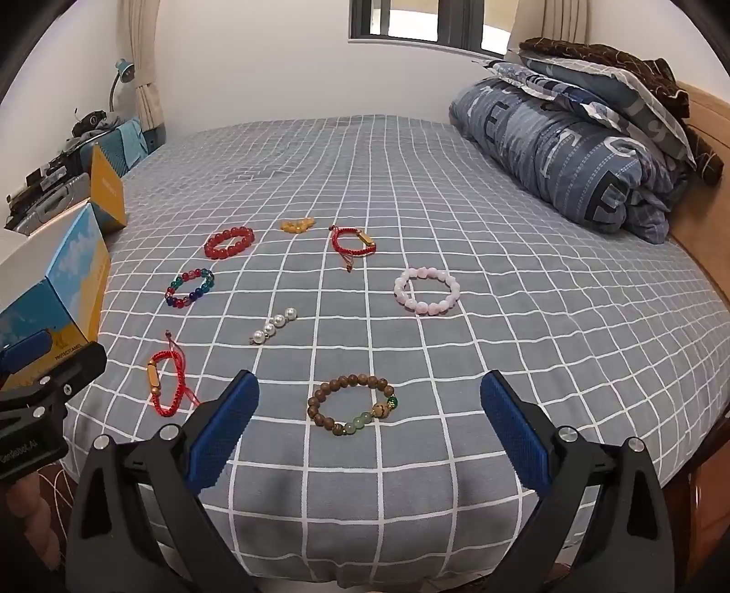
- Camera-wise, the surface at (192,336) or the surface at (428,200), which is closer?
= surface at (192,336)
- Give me the range from the camera to the surface at (517,364). (in millimeters) Just the number.
= 229
- Where along the depth axis is the surface at (588,326), counting from the camera in millimeters? Just the number.
= 259
- How much is the distance from the surface at (192,336) to the surface at (529,469) in millimeters? Just the number.
= 282
- I need to know which of the surface at (364,202) and the surface at (258,375) is farther from the camera.
= surface at (364,202)
- Estimate the camera's range to the surface at (529,469). (in millimeters) Just the number.
= 63
- Measure the surface at (588,326) to the surface at (258,375), straight line. (in millimeters) Just the number.
= 354
